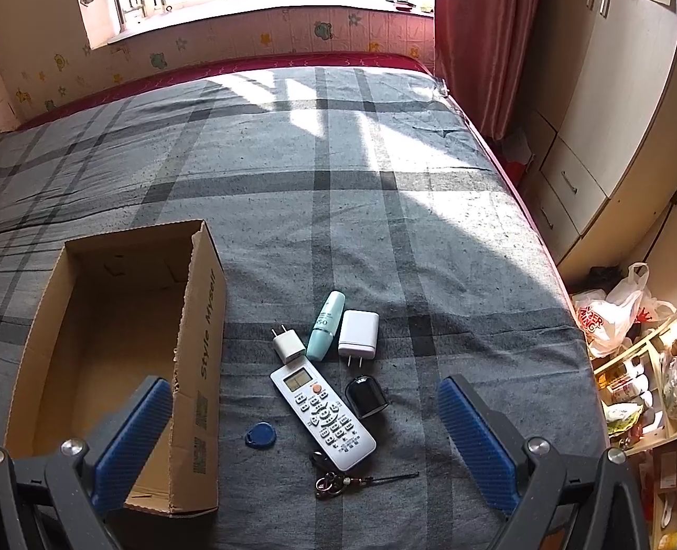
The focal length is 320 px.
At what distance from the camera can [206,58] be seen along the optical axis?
1038 millimetres

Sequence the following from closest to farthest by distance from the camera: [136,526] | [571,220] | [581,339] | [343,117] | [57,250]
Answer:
[136,526]
[581,339]
[57,250]
[343,117]
[571,220]

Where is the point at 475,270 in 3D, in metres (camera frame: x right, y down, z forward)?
(0.200, -0.008, 0.439)

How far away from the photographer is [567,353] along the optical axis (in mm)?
350

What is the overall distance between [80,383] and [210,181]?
0.407 m

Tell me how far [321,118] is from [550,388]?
0.675m

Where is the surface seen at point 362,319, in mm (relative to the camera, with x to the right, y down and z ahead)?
(28, 51, 371)

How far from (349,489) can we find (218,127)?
0.735 meters

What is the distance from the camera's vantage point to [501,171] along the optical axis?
65.3 centimetres

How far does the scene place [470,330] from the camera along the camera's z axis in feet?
1.244

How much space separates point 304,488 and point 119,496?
0.875 ft

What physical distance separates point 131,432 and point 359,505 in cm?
27.9

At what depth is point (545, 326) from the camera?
376 millimetres

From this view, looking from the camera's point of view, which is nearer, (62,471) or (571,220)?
(62,471)

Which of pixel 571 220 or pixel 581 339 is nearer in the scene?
pixel 581 339

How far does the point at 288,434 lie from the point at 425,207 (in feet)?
1.311

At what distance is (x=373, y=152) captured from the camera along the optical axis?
60.0cm

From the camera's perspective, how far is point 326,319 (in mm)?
372

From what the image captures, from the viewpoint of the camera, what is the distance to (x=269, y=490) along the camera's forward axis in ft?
0.885

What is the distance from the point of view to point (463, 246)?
464 mm

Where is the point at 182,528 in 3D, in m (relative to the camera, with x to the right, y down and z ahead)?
(-0.157, 0.267, 0.231)

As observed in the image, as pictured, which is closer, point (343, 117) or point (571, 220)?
point (343, 117)

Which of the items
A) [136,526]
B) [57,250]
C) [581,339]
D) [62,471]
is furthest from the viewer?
[57,250]
